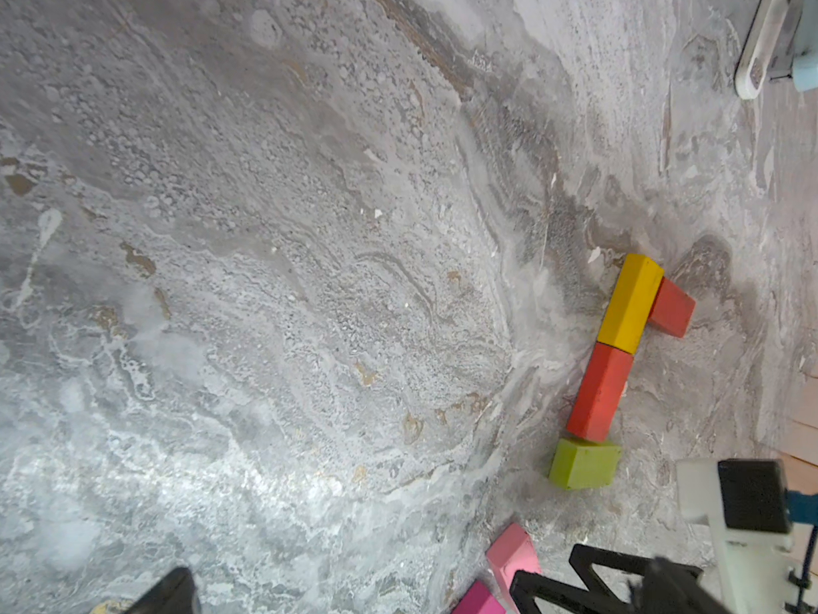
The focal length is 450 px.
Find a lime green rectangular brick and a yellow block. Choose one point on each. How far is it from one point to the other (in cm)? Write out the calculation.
Lime green rectangular brick: at (585, 462), depth ~ 30.5 cm
Yellow block: at (638, 285), depth ~ 29.4 cm
Offset in the image plane ~ 11.6 cm
Depth offset = 30.5 - 29.4 = 1.1 cm
Total distance = sqrt(offset in the image plane**2 + depth offset**2) = sqrt(11.6**2 + 1.1**2) = 11.7 cm
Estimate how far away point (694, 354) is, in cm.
40.3
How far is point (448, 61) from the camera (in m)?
0.19
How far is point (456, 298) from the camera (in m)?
0.22
